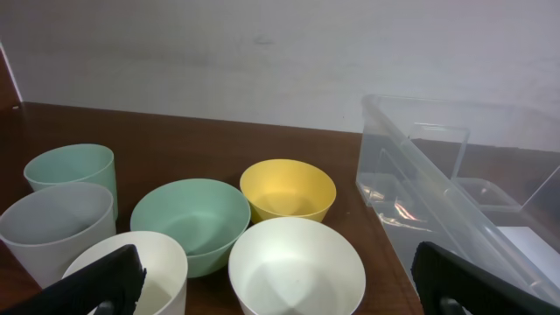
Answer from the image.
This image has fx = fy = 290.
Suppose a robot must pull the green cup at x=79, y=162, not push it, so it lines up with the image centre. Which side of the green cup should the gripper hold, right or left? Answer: Right
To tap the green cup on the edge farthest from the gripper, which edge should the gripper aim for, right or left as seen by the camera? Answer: Left
